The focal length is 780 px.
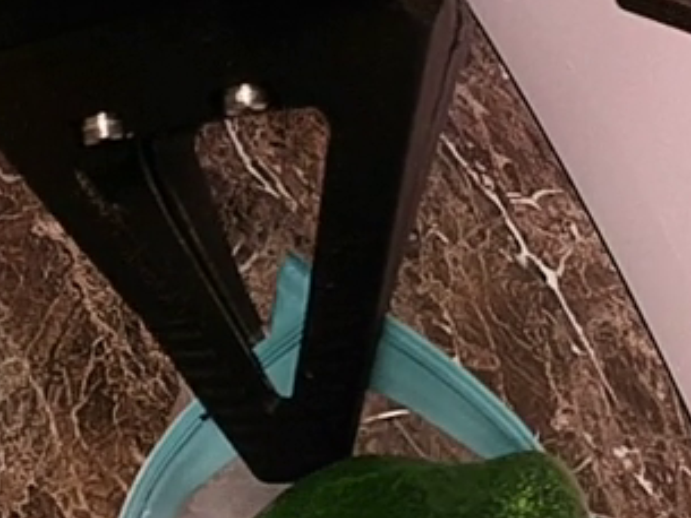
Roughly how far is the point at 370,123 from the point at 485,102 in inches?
21.85

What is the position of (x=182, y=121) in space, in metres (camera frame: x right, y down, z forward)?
(-0.021, -0.018, 0.096)

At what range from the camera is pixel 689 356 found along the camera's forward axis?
575 millimetres

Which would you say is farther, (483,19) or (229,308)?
(483,19)

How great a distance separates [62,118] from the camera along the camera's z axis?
0.324 ft

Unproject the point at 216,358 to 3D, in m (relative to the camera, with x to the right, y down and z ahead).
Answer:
(-0.020, 0.015, 0.115)

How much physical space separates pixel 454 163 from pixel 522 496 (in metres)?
0.48

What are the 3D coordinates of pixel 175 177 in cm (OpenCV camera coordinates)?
(-2.7, -1.3, 12.3)

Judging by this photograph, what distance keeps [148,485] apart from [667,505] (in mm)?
459

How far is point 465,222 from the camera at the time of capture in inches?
20.81

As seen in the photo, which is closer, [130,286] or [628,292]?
[130,286]

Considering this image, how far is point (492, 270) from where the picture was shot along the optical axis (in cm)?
51.6

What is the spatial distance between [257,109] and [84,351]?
0.916ft

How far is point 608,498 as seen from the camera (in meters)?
0.46

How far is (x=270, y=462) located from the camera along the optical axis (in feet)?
0.40

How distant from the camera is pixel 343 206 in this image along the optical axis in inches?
3.92

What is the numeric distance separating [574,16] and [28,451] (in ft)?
1.85

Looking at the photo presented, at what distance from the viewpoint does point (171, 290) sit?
0.11 m

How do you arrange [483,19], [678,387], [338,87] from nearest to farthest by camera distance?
[338,87] → [678,387] → [483,19]

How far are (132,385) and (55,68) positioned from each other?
272 millimetres

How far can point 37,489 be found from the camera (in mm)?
299

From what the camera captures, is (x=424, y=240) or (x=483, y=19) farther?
(x=483, y=19)

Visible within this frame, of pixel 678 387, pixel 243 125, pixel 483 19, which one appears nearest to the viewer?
pixel 243 125
